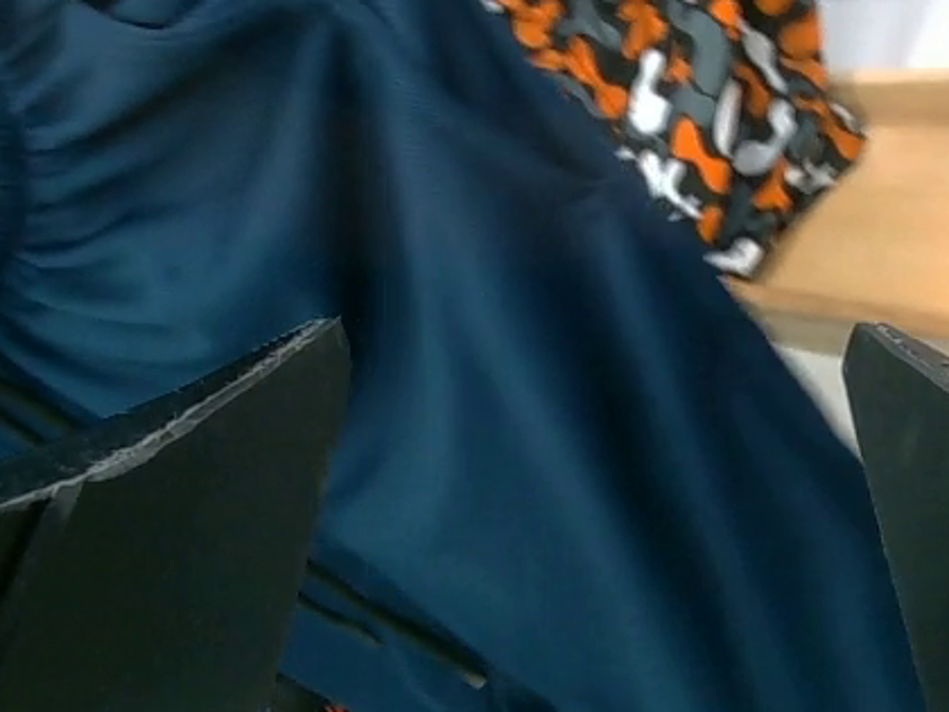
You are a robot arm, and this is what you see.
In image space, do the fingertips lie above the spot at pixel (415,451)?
yes
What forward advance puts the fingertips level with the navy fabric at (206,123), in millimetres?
90 millimetres
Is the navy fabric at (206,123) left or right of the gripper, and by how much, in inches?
4.0 inches to the left
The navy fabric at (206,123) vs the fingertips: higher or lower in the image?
higher
